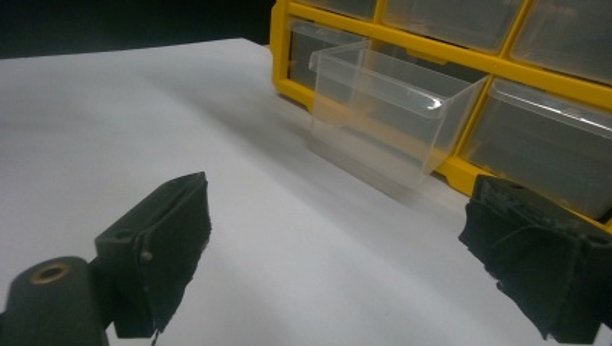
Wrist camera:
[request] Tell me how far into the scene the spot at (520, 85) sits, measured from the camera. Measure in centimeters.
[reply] 24.3 centimeters
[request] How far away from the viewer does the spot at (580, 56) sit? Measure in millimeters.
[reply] 217 millimeters
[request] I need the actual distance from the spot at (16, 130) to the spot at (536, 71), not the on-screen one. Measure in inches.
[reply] 18.1 inches
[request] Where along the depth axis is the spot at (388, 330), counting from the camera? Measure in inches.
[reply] 7.1 inches
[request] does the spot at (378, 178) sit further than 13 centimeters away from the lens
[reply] yep
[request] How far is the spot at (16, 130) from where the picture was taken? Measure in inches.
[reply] 11.9 inches
